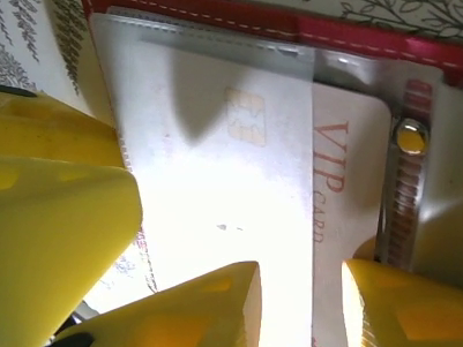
* **fingertips → the pink VIP card at (333, 180):** 24mm
